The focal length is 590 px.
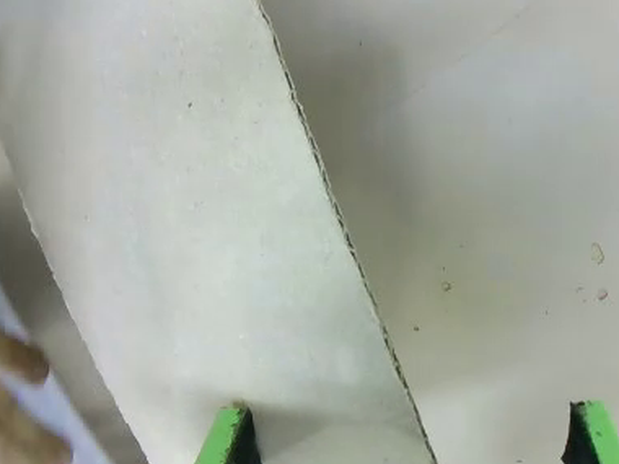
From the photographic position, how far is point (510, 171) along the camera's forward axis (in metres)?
0.249

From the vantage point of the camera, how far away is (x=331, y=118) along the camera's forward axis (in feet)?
0.858

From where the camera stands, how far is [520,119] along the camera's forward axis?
0.244m

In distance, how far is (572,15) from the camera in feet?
0.754

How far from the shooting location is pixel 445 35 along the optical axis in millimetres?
242

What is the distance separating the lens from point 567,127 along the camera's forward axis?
0.790ft

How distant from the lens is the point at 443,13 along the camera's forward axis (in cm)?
24.0

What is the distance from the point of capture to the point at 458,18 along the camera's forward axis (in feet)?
0.786

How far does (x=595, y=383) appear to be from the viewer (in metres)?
0.262
